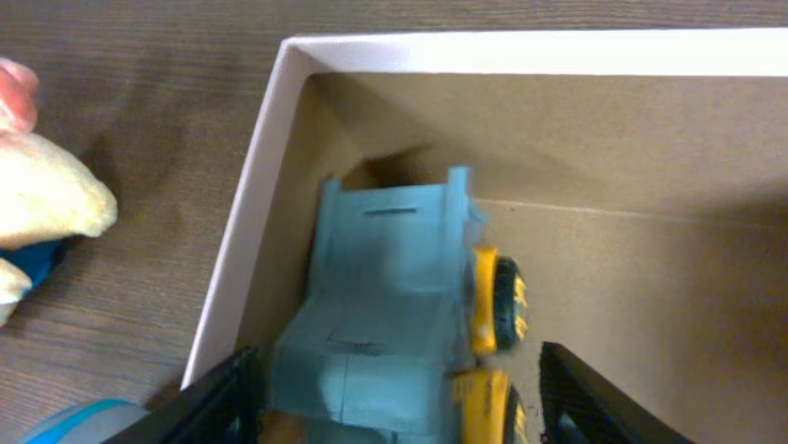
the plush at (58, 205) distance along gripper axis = 114 mm
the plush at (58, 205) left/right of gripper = Left
